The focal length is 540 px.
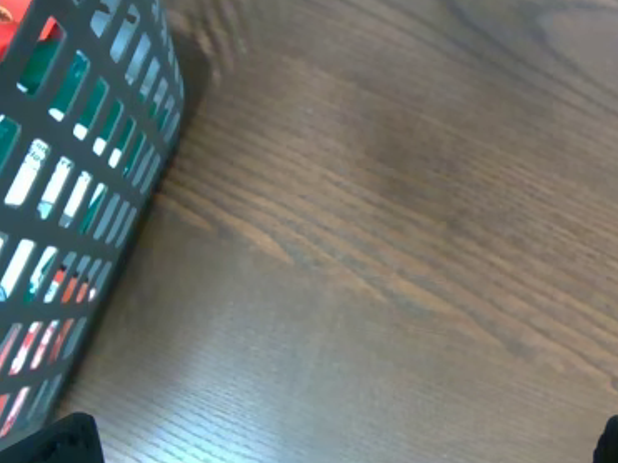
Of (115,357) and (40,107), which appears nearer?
(40,107)

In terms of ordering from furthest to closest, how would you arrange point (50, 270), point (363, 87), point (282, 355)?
point (363, 87) → point (282, 355) → point (50, 270)

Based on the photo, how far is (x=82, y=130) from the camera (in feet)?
0.811

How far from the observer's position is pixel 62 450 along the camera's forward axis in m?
0.090

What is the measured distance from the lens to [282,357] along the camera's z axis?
1.235 feet

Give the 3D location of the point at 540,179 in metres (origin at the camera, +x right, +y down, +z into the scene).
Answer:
(0.173, -0.039, 0.395)

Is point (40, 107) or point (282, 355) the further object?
point (282, 355)

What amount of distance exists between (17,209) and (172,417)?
20.5cm

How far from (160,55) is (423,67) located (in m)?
0.201

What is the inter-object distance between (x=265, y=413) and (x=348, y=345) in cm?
7.4

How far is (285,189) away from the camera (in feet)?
1.305

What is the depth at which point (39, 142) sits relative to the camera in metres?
0.223

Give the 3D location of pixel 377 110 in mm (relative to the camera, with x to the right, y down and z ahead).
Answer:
(52, -90, 407)

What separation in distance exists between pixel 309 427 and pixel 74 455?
293 mm

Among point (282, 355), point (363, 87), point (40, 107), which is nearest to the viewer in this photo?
point (40, 107)

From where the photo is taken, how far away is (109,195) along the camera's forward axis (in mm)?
312

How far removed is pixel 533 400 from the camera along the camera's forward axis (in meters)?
0.366

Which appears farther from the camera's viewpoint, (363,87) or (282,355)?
(363,87)

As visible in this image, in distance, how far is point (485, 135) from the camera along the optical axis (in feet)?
1.320

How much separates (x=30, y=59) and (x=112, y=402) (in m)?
0.251

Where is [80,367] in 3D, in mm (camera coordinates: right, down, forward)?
(-157, 94, 378)

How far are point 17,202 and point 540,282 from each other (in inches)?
12.96

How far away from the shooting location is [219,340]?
0.379 metres
